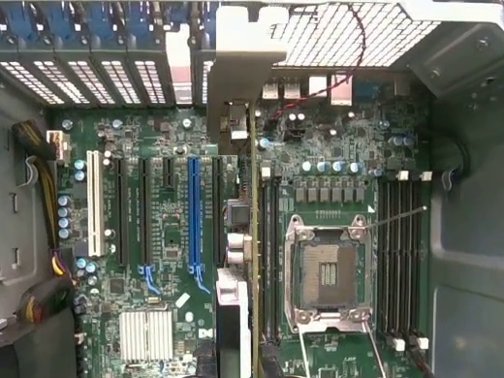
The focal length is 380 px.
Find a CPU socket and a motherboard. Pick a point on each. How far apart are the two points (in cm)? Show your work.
CPU socket: pixel (327, 259), depth ≈ 32.9 cm
Motherboard: pixel (145, 188), depth ≈ 31.8 cm
Gap across the image ≈ 16.5 cm
Depth gap = 32.9 - 31.8 = 1.1 cm
Total distance = sqrt(gap across the image^2 + depth gap^2) = sqrt(16.5^2 + 1.1^2) = 16.5 cm
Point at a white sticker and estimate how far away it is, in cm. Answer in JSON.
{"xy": [184, 296], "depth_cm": 32.7}
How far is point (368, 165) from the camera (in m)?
0.329
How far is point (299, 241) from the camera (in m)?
0.327
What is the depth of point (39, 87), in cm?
26.7
